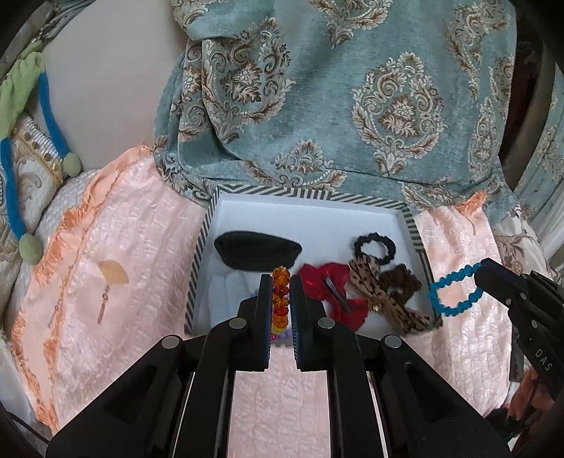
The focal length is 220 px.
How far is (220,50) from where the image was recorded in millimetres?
246

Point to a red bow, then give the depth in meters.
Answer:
(328,295), 0.259 meters

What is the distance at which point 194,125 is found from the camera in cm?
32.4

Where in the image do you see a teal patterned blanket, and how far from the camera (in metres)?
(335, 88), 0.315 metres

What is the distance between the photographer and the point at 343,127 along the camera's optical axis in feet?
1.158

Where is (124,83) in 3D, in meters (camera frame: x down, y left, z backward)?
(-0.324, 0.340, -0.300)

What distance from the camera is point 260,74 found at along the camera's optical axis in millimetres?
313

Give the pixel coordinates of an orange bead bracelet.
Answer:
[281, 296]

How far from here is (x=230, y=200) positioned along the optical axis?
348 mm

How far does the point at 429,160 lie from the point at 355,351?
469 millimetres

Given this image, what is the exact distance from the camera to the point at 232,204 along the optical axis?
346mm

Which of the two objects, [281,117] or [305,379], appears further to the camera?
[281,117]

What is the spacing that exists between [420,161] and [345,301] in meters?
0.342

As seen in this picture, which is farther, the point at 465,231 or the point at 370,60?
the point at 465,231

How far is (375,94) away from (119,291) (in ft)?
1.753

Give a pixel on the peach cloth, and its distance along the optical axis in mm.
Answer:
(123,282), 254 mm

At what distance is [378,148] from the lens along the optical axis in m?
0.368

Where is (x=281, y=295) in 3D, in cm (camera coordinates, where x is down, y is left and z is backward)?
(3.8, -0.1, -12.5)

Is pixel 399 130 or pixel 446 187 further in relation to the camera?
pixel 446 187

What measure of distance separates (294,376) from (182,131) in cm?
40.5

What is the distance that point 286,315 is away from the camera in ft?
0.405
